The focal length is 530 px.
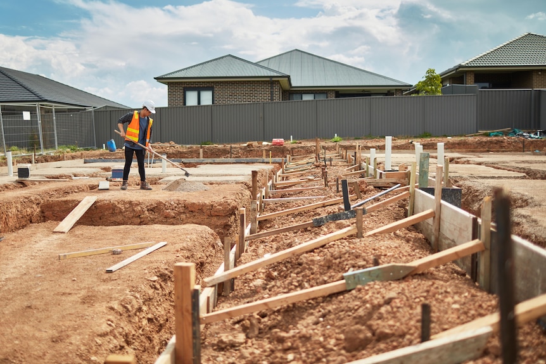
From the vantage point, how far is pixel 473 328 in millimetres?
2703

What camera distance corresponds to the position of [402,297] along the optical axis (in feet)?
11.0

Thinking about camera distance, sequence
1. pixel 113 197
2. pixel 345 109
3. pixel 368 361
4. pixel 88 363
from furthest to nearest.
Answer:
pixel 345 109
pixel 113 197
pixel 88 363
pixel 368 361

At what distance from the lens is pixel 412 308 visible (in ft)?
10.5

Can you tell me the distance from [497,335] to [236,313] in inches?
68.0

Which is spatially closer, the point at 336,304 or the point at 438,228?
the point at 336,304

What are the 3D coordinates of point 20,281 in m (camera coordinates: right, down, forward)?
(-2.75, 1.08, 5.72)

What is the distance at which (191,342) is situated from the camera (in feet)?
11.2

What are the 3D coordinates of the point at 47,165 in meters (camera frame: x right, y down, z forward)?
(-6.74, -0.49, 15.68)

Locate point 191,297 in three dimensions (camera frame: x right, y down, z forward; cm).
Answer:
(-52, 74, 337)

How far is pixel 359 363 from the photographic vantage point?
2732mm

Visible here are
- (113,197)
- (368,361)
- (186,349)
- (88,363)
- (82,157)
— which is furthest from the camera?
(82,157)

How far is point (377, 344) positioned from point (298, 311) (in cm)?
99

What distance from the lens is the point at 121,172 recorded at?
12.4 m

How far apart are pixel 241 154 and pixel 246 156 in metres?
0.27

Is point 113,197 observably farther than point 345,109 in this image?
No

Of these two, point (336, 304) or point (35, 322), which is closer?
point (336, 304)

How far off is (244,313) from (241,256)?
227 cm

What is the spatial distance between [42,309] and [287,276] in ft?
7.49

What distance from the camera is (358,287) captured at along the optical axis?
3.69 meters

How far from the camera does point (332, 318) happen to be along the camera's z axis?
3557 mm

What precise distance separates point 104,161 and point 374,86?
54.2ft

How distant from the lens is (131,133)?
10297mm
